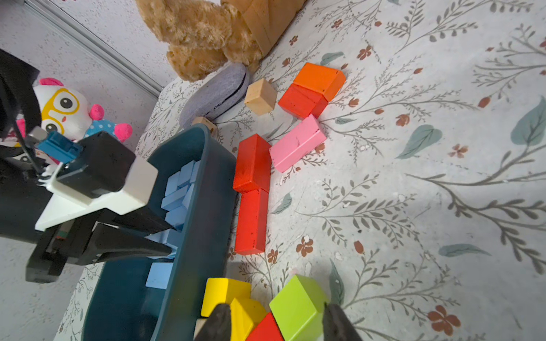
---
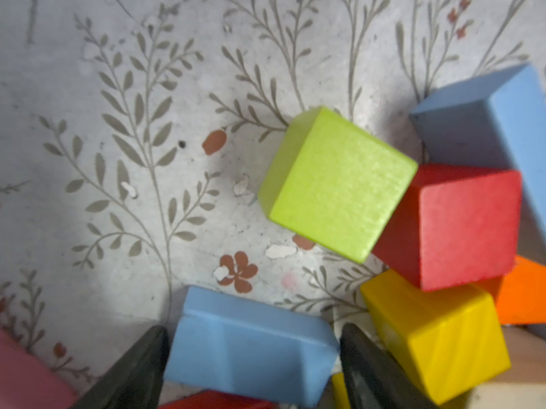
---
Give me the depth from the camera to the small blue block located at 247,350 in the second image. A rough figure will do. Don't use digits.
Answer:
Eight centimetres.
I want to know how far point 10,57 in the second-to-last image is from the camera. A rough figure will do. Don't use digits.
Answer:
Eighteen centimetres.
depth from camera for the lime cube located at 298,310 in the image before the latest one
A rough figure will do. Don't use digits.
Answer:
Sixteen centimetres.
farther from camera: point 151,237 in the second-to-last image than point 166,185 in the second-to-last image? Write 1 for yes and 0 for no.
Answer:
0
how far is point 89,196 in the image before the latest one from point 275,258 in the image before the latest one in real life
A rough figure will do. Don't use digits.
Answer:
Fifteen centimetres.
